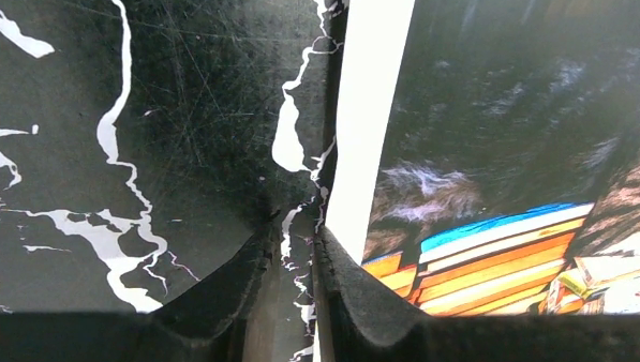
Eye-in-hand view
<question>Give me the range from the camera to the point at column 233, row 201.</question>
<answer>133 millimeters</answer>
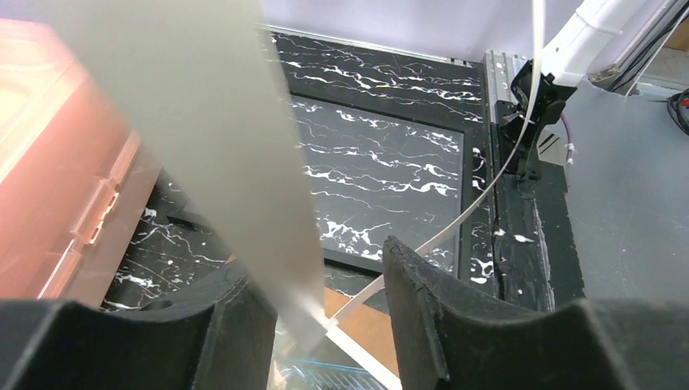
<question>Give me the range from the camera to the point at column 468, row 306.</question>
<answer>74 millimeters</answer>
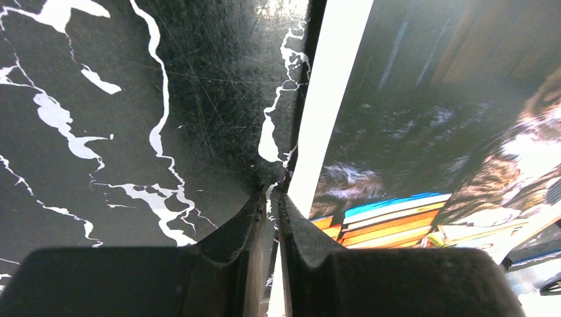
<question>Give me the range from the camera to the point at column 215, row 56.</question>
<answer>89 millimeters</answer>
